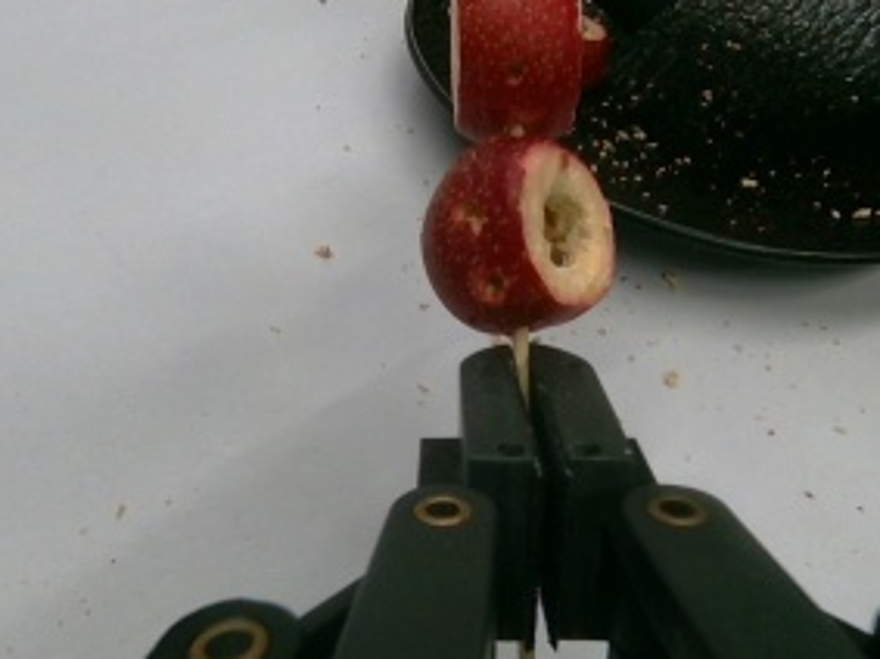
How wide should I open the fingers to get around the red fruit at (517, 222), in m?

0.024

distance camera the red fruit at (517, 222)
Measure in m.

0.077

What is the direct line distance between the plate at (791, 135) and the red fruit at (517, 222), in m?

0.200

Can you tell how far the plate at (791, 135) is from the camera, in m?

0.232

